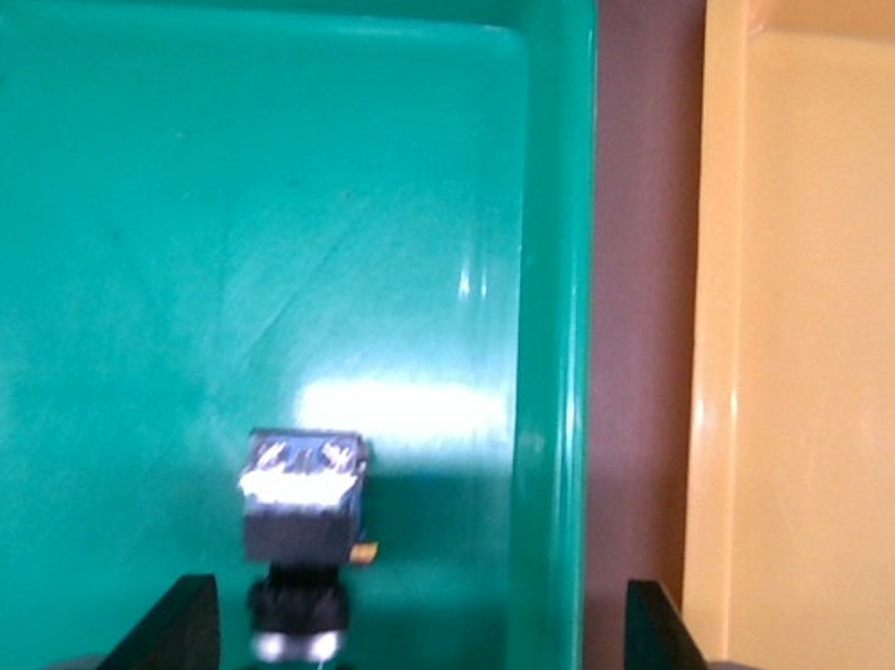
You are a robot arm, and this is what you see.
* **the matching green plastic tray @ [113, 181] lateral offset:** 11.7cm to the left
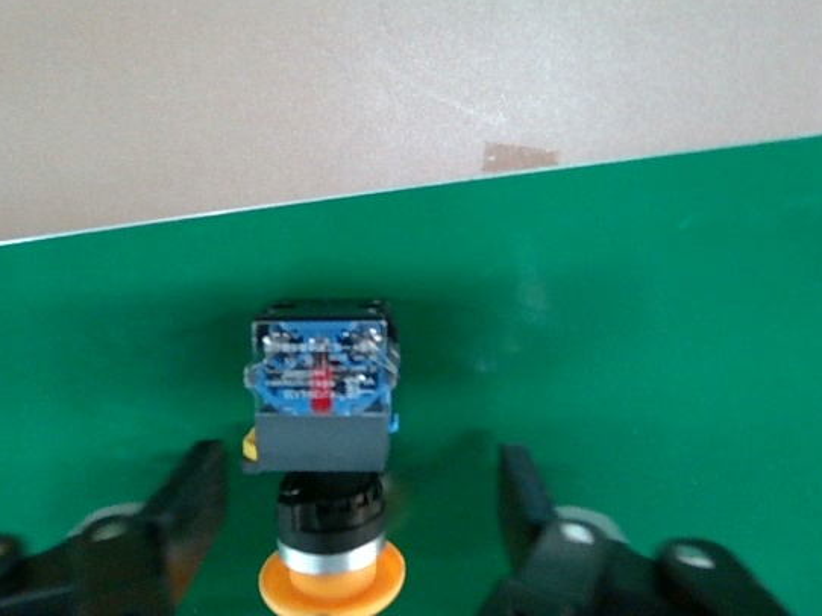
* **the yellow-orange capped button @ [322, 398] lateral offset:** 0.9cm to the left
